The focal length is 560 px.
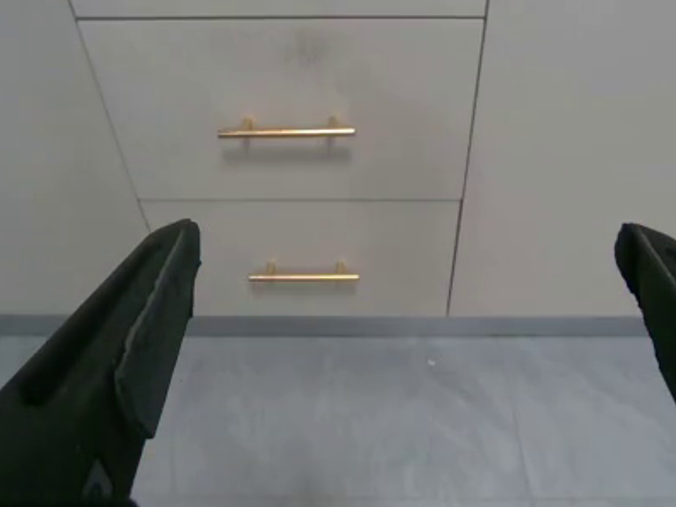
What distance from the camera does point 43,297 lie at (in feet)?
2.972

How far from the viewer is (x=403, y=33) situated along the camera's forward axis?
0.564m

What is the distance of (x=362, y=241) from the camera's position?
30.60 inches

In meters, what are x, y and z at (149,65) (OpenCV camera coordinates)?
(-0.202, -0.202, 0.603)

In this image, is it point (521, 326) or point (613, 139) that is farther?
point (521, 326)

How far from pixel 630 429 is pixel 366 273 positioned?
449mm

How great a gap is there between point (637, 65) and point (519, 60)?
12.9cm

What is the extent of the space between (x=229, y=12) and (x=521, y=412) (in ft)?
2.188

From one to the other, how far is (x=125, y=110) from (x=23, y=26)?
123mm

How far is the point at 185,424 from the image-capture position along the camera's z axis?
0.842m

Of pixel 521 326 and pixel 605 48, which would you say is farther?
pixel 521 326

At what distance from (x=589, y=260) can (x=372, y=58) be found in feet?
1.469

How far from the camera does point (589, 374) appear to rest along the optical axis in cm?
85.1

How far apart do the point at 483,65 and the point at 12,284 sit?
2.519ft

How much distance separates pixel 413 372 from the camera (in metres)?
0.877

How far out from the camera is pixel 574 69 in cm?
58.3

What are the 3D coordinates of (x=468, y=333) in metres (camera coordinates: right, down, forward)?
(0.222, 0.136, 0.932)

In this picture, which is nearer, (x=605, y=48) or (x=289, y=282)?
(x=605, y=48)

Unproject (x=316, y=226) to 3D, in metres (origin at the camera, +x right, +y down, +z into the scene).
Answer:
(-0.028, -0.038, 0.760)

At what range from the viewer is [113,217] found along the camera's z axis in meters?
0.764

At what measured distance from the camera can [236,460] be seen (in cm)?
80.0
